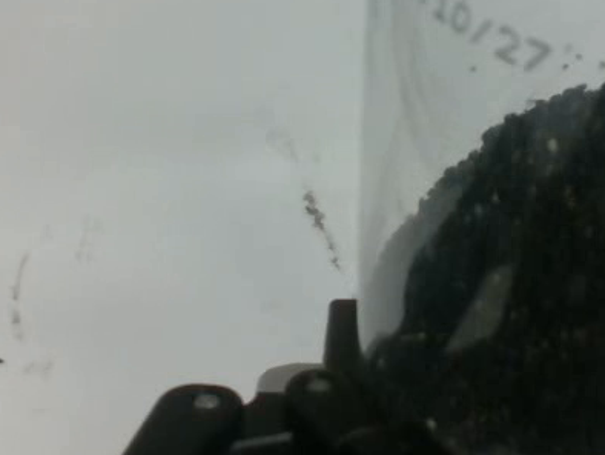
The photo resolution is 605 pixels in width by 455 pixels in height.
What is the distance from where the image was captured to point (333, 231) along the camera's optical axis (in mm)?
352

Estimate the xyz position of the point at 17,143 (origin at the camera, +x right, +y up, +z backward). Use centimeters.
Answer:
(-11.9, 3.5, -39.4)

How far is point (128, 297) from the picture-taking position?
34.7 cm

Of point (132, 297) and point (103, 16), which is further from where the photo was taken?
point (103, 16)

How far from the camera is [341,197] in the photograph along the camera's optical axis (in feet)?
1.181

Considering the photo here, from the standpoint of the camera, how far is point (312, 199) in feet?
1.186

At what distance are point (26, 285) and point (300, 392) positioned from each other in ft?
0.807

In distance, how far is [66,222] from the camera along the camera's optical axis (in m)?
0.370

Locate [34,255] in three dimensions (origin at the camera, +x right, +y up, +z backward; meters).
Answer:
(-0.102, -0.011, -0.364)

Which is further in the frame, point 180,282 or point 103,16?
point 103,16

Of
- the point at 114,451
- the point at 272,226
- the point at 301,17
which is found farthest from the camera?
the point at 301,17

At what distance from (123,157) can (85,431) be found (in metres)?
0.117

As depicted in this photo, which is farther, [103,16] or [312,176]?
[103,16]

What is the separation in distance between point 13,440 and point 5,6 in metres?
0.199

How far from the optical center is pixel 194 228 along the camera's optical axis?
362mm

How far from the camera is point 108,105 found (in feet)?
1.307

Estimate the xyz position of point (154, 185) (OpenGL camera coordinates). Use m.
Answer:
(-0.059, 0.017, -0.375)

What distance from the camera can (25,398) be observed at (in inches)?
12.95

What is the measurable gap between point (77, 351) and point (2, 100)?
0.129m

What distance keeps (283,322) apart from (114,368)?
61 millimetres

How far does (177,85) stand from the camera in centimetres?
40.0

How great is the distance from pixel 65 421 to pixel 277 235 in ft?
0.324

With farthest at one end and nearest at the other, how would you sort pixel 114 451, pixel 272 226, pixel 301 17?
pixel 301 17 → pixel 272 226 → pixel 114 451
